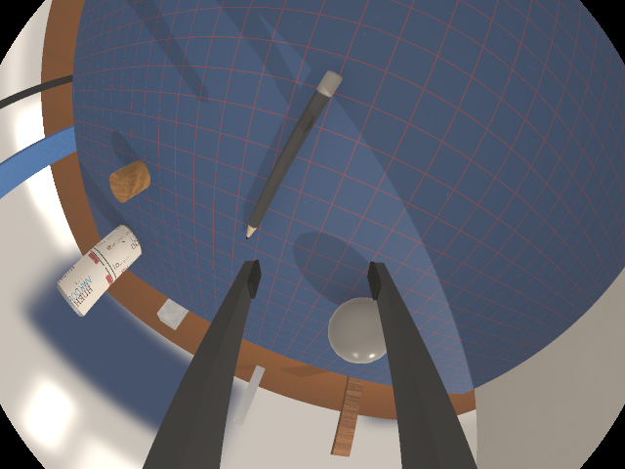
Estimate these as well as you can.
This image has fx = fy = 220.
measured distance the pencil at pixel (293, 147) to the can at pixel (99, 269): 10 inches
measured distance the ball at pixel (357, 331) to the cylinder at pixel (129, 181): 9 inches
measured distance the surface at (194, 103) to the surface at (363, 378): 16 inches
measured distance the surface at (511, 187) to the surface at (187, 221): 10 inches
